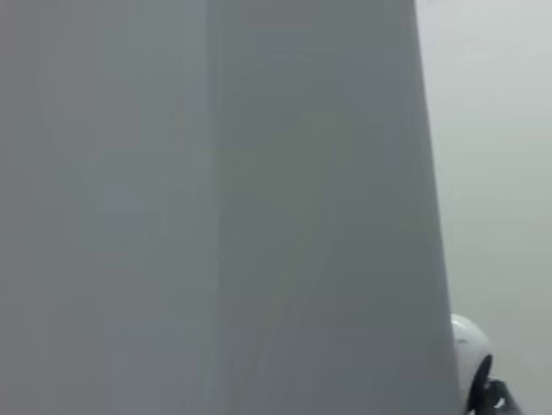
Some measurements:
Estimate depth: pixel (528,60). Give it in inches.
136.1 inches

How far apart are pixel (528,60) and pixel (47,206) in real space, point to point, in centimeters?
286.7 centimeters

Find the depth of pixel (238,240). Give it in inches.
38.9 inches

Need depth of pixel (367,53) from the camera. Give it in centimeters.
130.8 centimeters

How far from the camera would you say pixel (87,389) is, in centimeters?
77.1 centimeters

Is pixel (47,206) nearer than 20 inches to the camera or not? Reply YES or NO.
NO

